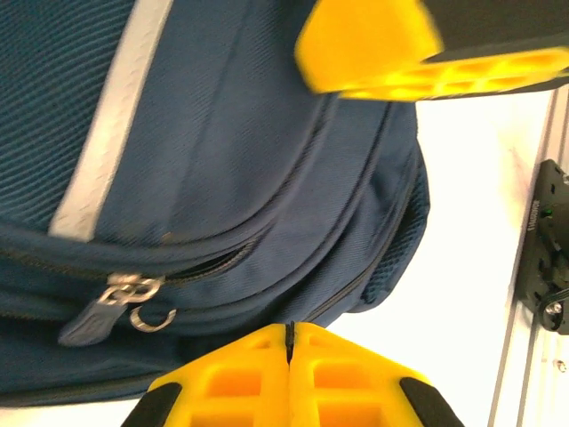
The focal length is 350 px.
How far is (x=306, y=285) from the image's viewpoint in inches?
5.92

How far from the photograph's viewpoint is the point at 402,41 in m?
0.076

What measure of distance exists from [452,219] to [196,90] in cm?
27.4

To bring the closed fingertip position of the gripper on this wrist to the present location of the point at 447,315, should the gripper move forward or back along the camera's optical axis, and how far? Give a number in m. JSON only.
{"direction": "forward", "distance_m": 0.174}

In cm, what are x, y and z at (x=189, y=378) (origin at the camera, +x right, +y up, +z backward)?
(-1.8, -3.1, -6.4)

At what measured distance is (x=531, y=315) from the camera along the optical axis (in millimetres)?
317

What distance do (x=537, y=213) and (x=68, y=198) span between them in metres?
0.421

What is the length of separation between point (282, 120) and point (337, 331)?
0.509 ft

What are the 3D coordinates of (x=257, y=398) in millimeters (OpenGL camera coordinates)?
(-5, -32, -59)

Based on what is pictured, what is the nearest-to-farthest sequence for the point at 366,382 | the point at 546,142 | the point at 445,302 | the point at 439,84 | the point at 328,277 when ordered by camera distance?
the point at 366,382, the point at 439,84, the point at 328,277, the point at 445,302, the point at 546,142

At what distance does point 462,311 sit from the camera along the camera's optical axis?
277 mm

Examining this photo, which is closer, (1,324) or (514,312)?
(1,324)

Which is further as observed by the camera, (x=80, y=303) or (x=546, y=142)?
(x=546, y=142)

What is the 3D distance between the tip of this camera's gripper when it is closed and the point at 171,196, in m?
0.051

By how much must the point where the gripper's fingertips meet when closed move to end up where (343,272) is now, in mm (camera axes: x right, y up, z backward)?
(25, 7, -67)

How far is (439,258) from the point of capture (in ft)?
0.927

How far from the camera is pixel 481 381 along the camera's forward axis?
0.264 metres

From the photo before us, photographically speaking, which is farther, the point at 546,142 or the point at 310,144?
the point at 546,142

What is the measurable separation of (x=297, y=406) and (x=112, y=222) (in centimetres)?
6.3

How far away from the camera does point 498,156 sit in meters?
0.372

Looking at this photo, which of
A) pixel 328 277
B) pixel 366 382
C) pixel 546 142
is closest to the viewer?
pixel 366 382

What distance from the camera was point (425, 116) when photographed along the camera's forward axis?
1.083 ft

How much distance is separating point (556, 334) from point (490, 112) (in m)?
0.239

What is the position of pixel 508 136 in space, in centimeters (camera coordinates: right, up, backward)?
(25.4, 8.5, -39.5)

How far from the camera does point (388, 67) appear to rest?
81 mm

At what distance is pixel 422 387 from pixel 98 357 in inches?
4.15

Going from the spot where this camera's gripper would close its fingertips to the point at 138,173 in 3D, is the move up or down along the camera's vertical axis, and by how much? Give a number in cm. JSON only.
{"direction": "up", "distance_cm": 4.5}
